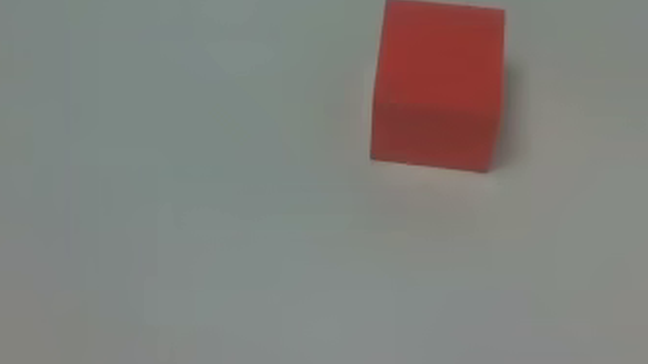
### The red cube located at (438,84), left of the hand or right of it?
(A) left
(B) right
(B)

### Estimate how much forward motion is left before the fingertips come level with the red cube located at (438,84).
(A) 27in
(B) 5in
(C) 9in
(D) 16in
(C)

